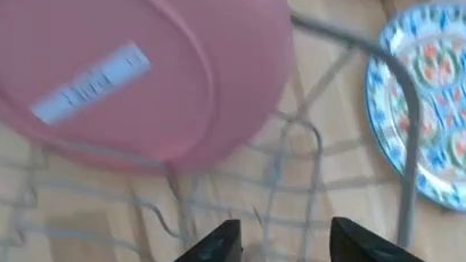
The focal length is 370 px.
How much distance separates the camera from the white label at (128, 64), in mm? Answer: Roughly 176 millimetres.
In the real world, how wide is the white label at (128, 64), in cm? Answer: Roughly 1.4 centimetres.
